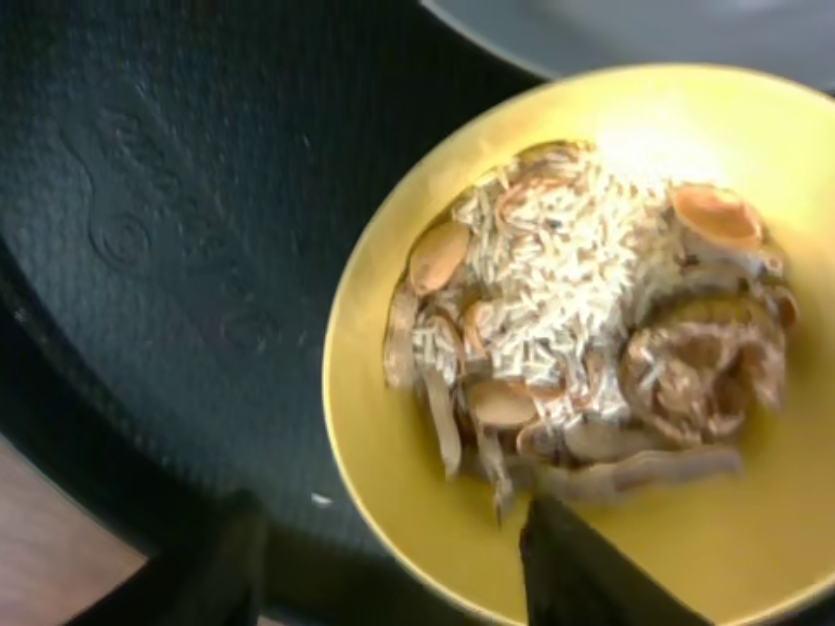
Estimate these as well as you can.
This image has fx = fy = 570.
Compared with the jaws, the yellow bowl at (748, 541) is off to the right.
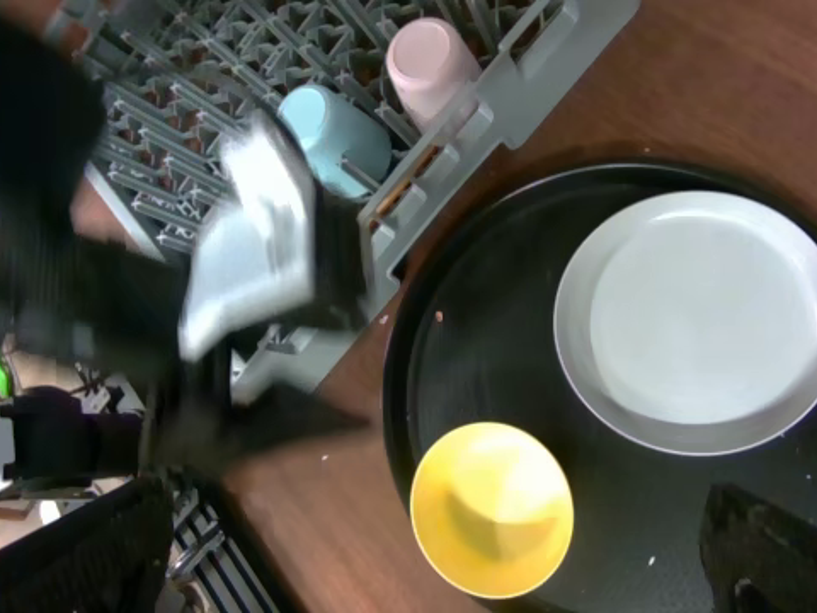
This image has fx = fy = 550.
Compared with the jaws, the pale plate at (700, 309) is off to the right.
